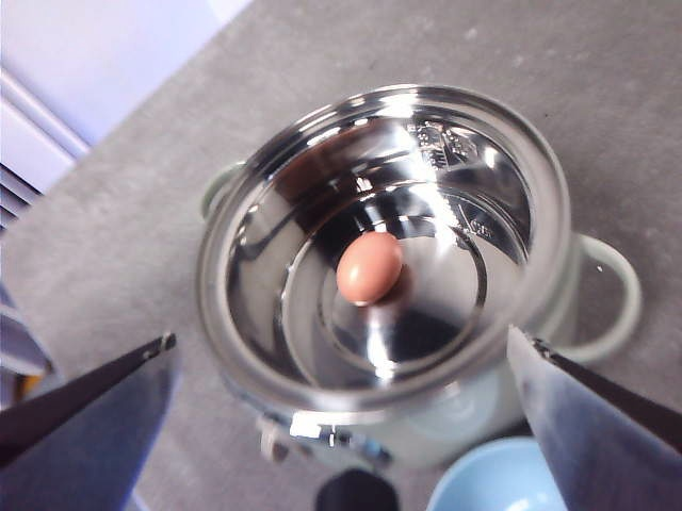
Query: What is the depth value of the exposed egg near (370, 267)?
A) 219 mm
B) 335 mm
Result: B
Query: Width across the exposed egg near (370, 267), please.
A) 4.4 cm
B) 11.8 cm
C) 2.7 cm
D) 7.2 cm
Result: A
